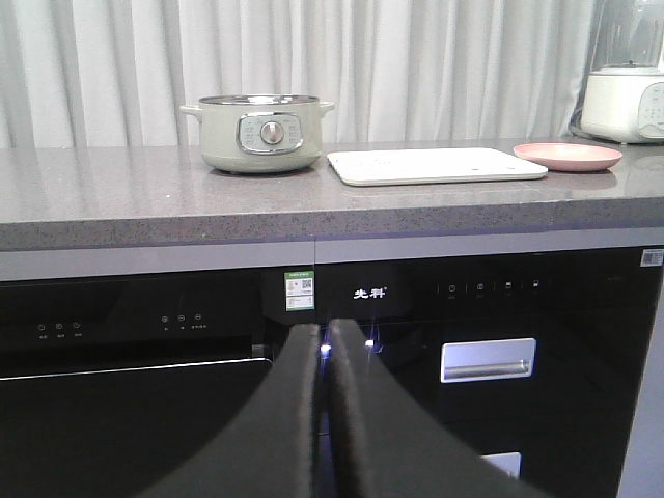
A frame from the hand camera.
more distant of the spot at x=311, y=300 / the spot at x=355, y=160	the spot at x=355, y=160
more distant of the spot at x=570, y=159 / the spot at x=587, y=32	the spot at x=587, y=32
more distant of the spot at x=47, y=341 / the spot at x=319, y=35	the spot at x=319, y=35
